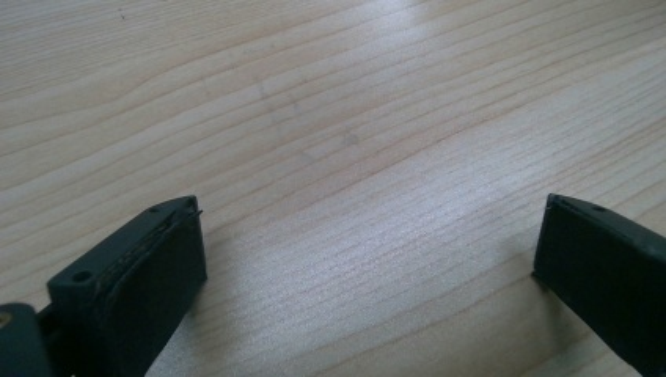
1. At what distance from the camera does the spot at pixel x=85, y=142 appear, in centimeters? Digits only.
11.8
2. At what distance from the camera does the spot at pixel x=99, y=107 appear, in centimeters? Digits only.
12.4
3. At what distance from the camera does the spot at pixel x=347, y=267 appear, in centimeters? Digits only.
9.7
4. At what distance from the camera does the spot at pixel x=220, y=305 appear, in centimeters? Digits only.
9.3
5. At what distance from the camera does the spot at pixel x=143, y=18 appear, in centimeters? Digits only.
14.5
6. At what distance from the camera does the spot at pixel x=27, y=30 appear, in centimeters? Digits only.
14.2
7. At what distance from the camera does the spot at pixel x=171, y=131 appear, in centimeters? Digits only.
11.9
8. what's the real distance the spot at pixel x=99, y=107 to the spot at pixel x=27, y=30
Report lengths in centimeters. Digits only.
5.8
